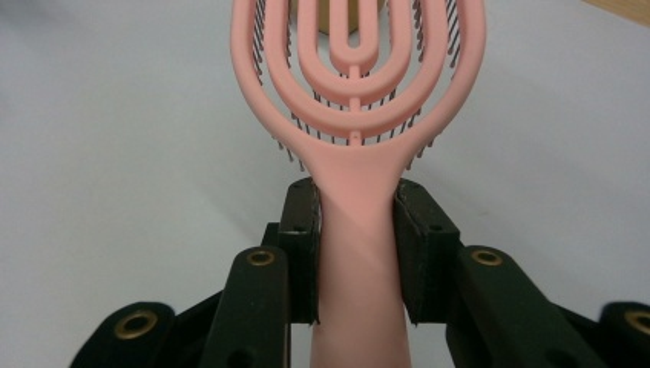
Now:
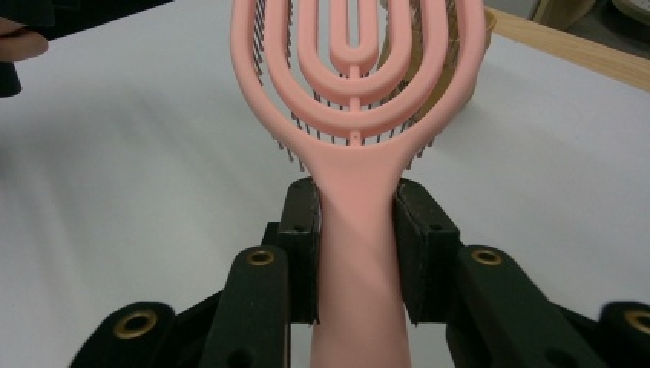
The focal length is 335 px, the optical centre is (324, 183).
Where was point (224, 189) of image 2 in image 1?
[113, 117]
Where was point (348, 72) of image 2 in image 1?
moved
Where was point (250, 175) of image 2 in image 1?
[143, 100]
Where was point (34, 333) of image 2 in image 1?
out of view
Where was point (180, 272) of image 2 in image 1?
[61, 206]
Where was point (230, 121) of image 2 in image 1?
[122, 43]
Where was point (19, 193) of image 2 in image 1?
out of view
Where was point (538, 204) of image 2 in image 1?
hidden
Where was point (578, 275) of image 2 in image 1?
[471, 178]
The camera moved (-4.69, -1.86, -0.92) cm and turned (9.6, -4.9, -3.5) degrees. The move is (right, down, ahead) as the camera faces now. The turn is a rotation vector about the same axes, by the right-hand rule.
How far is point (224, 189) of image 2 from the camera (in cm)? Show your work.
Same point in image 1: (113, 117)
Lens distortion: small
Corrected for the turn = (113, 117) rotated by (-9.6, 4.9, 3.5) degrees = (157, 165)
Shift in x = 157 - 224 = -67 px
Pixels from centre = 157 - 324 = -167 px
Depth = (focal length · move right - pixels from centre · move ahead) / shift = (335 · (-4.69) - (-167) · (-0.92)) / (-67) = (-1571.15 - 153.64) / (-67) = -1724.79 / (-67) = 25.7 cm
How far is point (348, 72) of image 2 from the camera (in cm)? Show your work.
Same point in image 1: it moved, so can't triangulate
Depth ≈ 10.8 cm
